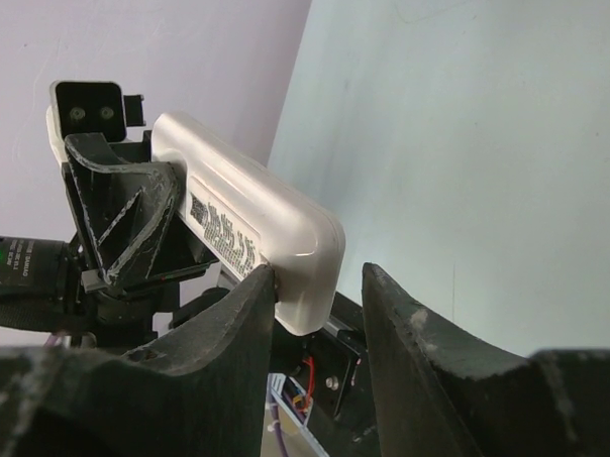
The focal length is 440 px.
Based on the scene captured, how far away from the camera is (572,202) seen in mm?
281

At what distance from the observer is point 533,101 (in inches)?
12.54

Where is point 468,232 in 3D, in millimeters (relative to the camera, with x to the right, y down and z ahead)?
(133, 3, 349)

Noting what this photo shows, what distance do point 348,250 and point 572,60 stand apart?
27.3 centimetres

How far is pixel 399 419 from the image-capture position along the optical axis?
80 mm

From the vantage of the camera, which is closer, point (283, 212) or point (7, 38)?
point (283, 212)

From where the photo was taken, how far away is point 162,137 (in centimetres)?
20.3

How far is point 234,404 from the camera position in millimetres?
78

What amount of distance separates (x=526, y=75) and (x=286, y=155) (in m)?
0.386

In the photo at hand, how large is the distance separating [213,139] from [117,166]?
6.4cm

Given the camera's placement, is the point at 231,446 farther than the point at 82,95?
No

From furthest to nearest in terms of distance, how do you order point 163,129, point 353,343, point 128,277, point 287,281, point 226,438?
point 353,343 → point 128,277 → point 163,129 → point 287,281 → point 226,438

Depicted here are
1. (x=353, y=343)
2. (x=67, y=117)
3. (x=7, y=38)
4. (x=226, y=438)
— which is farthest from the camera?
(x=7, y=38)

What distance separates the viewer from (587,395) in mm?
32

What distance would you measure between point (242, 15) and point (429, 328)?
2.415 feet

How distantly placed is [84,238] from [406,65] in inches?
14.09

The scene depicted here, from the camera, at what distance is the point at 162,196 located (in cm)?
19.3

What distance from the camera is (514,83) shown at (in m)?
0.335

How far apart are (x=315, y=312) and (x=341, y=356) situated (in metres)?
0.307

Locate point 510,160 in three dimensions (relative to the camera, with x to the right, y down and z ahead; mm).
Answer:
(158, -52, 326)

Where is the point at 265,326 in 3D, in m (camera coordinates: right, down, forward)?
(-0.011, 0.026, 0.118)

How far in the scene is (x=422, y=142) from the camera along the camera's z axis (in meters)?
0.412

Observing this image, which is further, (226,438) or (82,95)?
(82,95)
